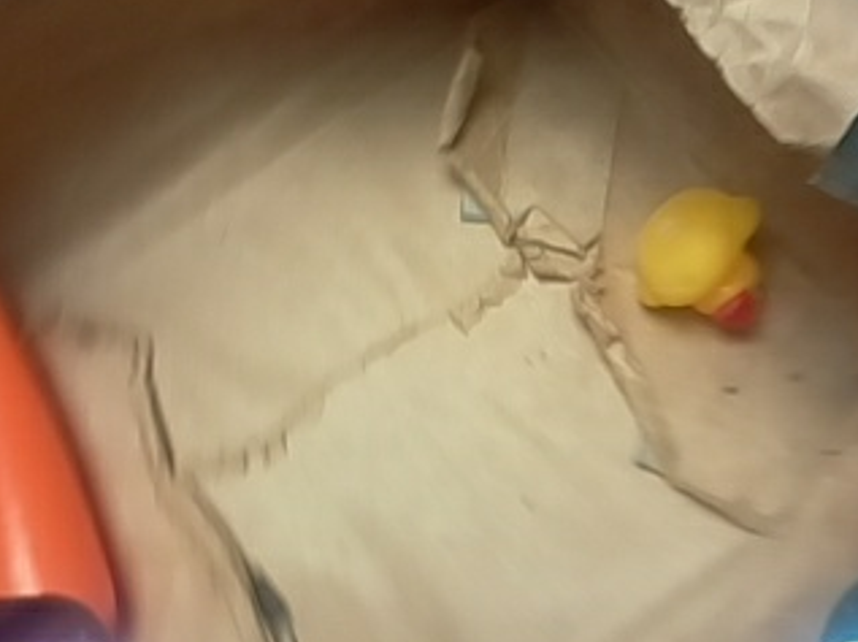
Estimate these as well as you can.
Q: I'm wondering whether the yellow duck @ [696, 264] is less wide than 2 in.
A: yep
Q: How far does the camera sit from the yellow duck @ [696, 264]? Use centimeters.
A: 20.9 cm
